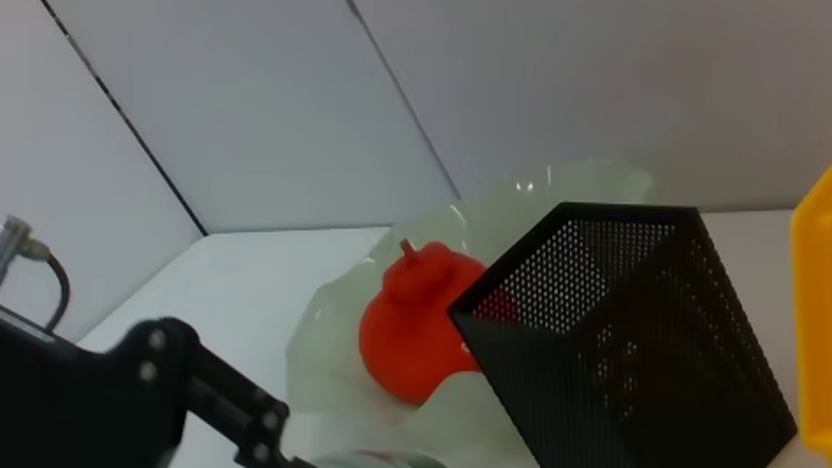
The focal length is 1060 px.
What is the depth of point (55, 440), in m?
0.322
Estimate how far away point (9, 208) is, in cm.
98.4
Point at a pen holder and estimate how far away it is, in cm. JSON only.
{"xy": [609, 335], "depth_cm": 36.9}
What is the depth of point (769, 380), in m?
0.411
